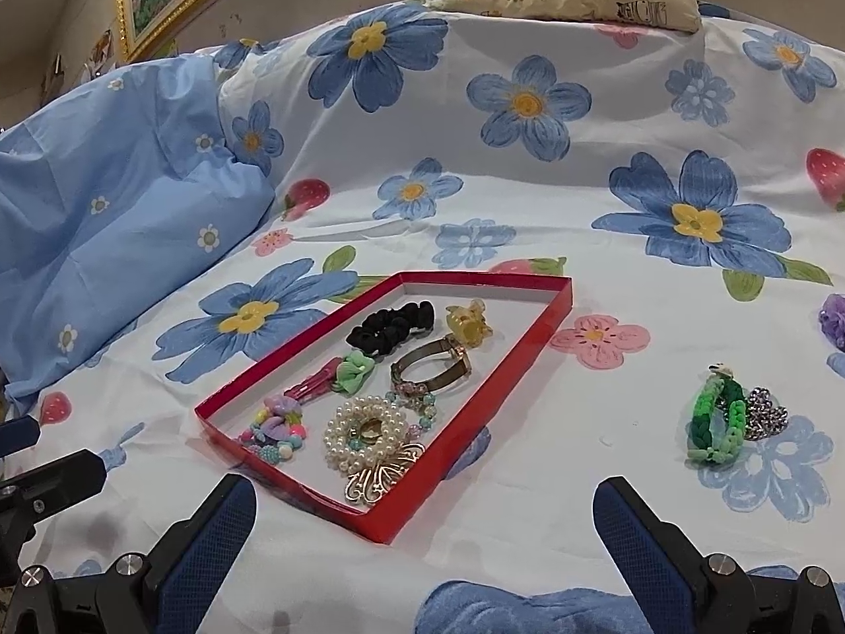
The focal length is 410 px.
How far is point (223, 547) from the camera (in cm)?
8.7
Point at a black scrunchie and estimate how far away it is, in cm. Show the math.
Location: (385, 328)
Endpoints: (355, 347), (431, 304)
Apparent size = √((431 - 355)² + (347 - 304)²) = 87 px
Physical size ≈ 8.3 cm
Distance = focal length × physical size / apparent size = 410 × 8.3 / 87 = 39.1 cm
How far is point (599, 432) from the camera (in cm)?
22.5
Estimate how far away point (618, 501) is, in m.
0.09
